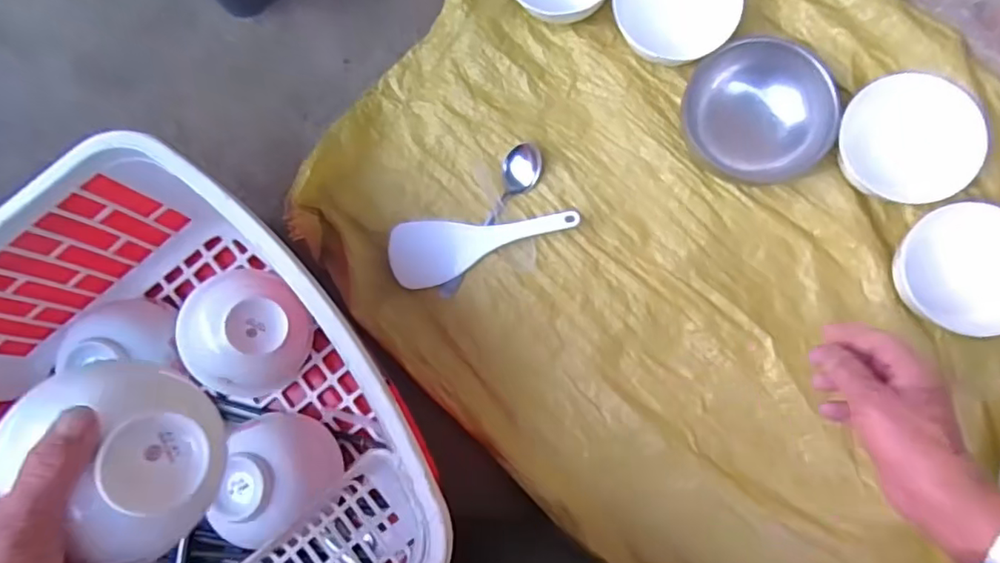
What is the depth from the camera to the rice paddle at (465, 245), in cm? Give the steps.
Edge pixels: (389, 236), (580, 223)
True size parallel to the image plane: about 18.8 cm
Size in pixels = sqrt((580 - 389)^2 + (236 - 223)^2) = 191 px
Focal length: about 570 px
Distance from the camera = focal length * true size / size in pixels = 570 * 18.8 / 191 = 56.1 cm
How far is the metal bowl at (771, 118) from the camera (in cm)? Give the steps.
Edge pixels: (681, 110), (841, 110)
True size parallel to the image plane: about 14.9 cm
Size in pixels = 841 - 681 = 160 px
Distance from the camera = focal length * true size / size in pixels = 570 * 14.9 / 160 = 53.1 cm
